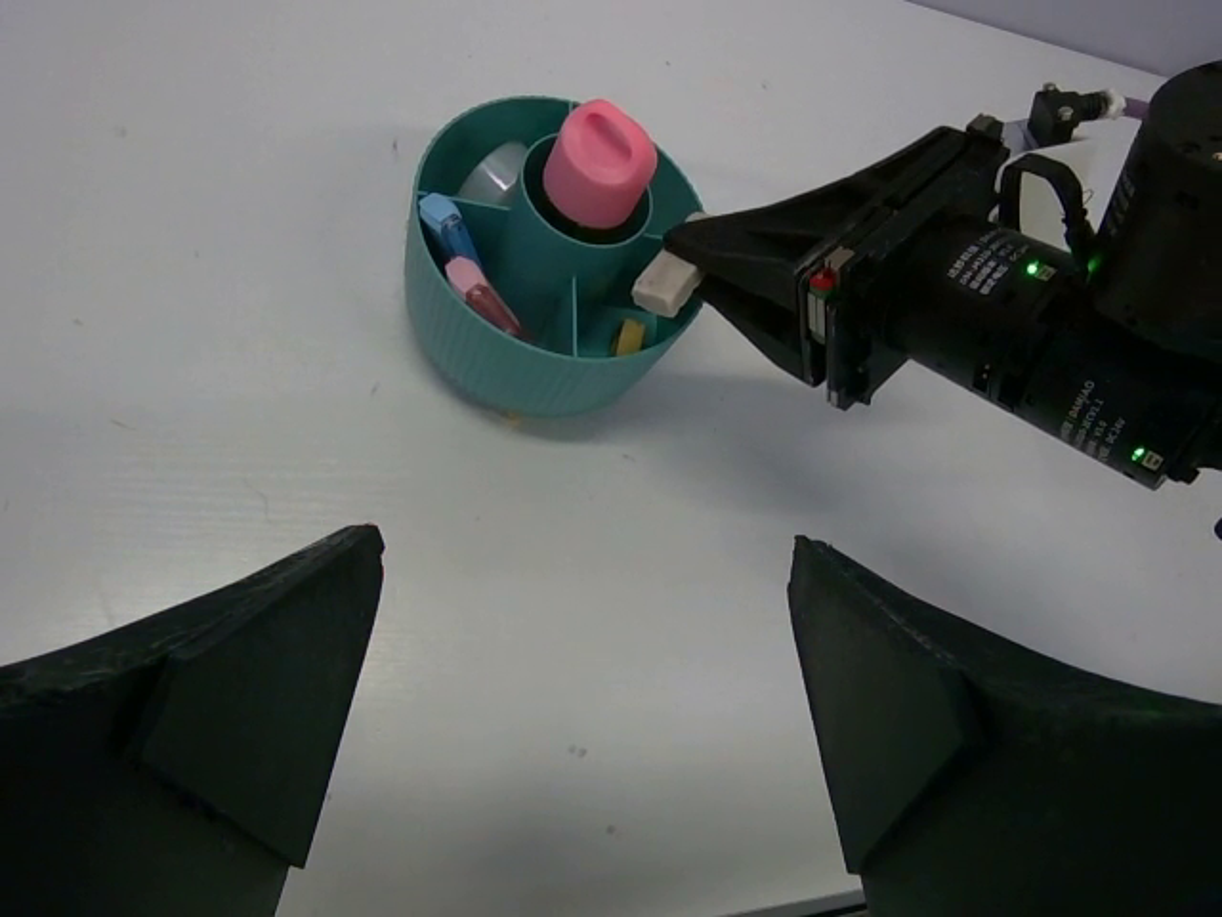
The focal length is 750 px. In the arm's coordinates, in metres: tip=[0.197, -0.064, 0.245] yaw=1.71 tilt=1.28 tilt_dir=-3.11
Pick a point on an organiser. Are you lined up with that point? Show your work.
Organiser: pixel (566, 285)
Going straight down, the gripper lands at: (431, 674)
Gap right in the picture ≈ 0.036 m
Gap up in the picture ≈ 0.168 m
Picture right, in the arm's axes = (cos(yaw), sin(yaw)) = (cos(1.71), sin(1.71)) = (-0.139, 0.990)
Picture up, in the arm's axes = (-sin(yaw), cos(yaw)) = (-0.990, -0.139)
Move = gap right × picture right + gap up × picture up = 0.036 × (-0.139, 0.990) + 0.168 × (-0.990, -0.139) = (-0.171, 0.012) m
Target = tip + move = (0.197, -0.064) + (-0.171, 0.012) = (0.026, -0.052) m
Length of the move = √((-0.171)² + 0.012²) = 0.171 m
Lined up (within 0.02 m)? 0.171 ≥ 0.02, so no
